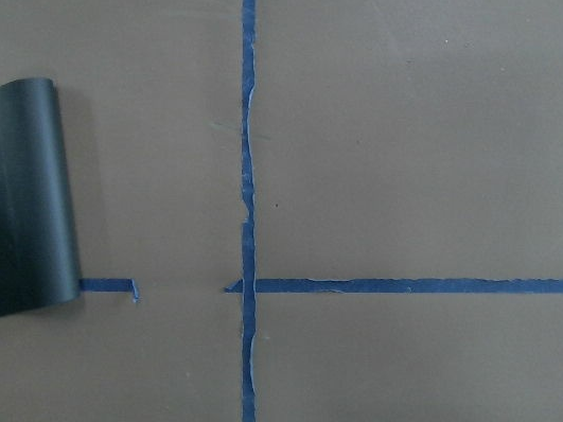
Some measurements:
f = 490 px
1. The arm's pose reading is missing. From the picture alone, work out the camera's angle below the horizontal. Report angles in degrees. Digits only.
77
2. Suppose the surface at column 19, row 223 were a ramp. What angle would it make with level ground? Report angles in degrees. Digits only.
23
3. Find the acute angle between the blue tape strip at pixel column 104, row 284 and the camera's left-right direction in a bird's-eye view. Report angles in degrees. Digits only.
8
